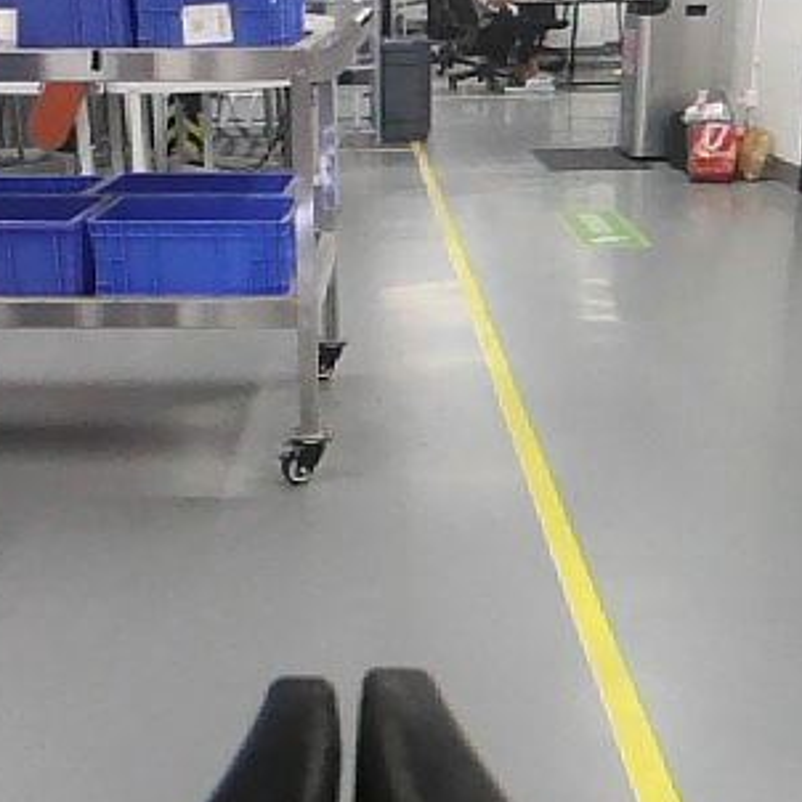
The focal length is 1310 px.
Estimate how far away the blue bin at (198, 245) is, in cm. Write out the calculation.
Actual size ~ 40.8 cm
Endpoints: (94, 245), (296, 245)
Size in the image = 296 - 94 = 202 px
Depth = focal length * actual size / size in the image = 1310 * 40.8 / 202 = 264.6 cm
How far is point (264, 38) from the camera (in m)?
2.587
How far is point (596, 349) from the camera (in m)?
3.584
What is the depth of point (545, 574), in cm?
229.7
